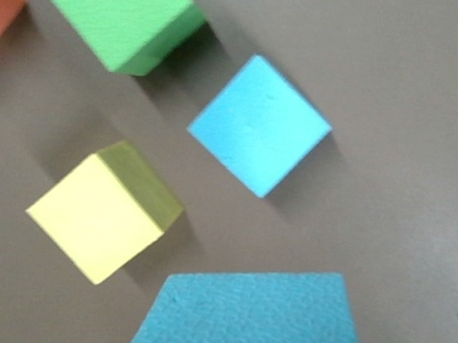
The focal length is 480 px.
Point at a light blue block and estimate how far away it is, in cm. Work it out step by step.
Location: (260, 128)
Opposite edges: (223, 90), (296, 163)
Size in the image = sqrt((296 - 223)**2 + (163 - 90)**2) = 103 px
True size ~ 5.9 cm
Distance from the camera = focal length * true size / size in the image = 480 * 5.9 / 103 = 27.5 cm
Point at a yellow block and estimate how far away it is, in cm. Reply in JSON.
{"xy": [111, 208], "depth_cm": 29.0}
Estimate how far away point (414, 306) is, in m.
0.36
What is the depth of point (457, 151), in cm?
33.1
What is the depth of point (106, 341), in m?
0.38
